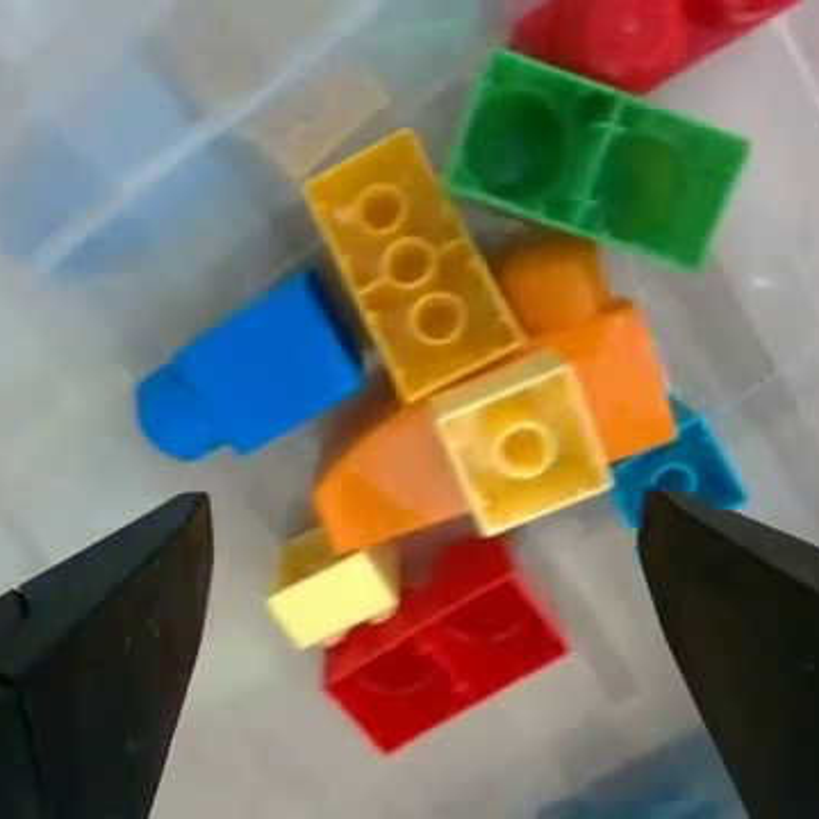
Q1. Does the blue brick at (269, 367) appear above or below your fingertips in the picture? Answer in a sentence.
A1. In the picture, the blue brick at (269, 367) is above the fingertips.

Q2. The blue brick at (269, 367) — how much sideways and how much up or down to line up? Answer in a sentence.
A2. In the plane normal to the approach direction, the tool must move to align with the blue brick at (269, 367) by 0.037 metres to the left and 0.000 metres up.

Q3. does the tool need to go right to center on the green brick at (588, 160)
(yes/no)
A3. Yes.

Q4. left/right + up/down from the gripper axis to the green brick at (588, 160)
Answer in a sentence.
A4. In the end effector's frame, pointing the fingers straight at the green brick at (588, 160) calls for a shift of 0.037 metres to the right and 0.049 metres up.

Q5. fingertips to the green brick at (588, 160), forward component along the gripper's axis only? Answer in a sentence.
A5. Depth-wise, along the approach, the green brick at (588, 160) lies in front of the fingers by 0.080 metres.

